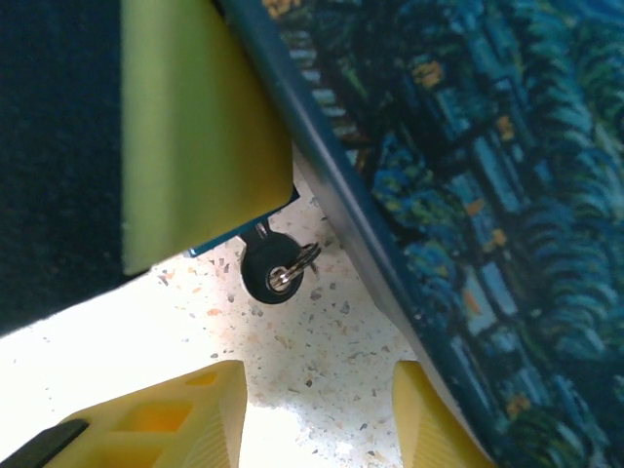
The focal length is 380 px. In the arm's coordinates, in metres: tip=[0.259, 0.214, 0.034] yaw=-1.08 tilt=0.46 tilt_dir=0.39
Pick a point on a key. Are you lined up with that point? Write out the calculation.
Key: at (276, 274)
Spot straight below the gripper: (314, 350)
Error right in the picture ≈ -0.011 m
Error up in the picture ≈ 0.024 m
Picture right, in the arm's axes = (cos(yaw), sin(yaw)) = (cos(-1.08), sin(-1.08)) = (0.471, -0.882)
Picture up, in the arm's axes = (-sin(yaw), cos(yaw)) = (0.882, 0.471)
Move = error right × picture right + error up × picture up = -0.011 × (0.471, -0.882) + 0.024 × (0.882, 0.471) = (0.016, 0.021) m
Target = tip + move = (0.259, 0.214) + (0.016, 0.021) = (0.275, 0.235) m
Length of the move = √(0.016² + 0.021²) = 0.026 m
Lined up (within 0.02 m)? 0.026 ≥ 0.02, so no
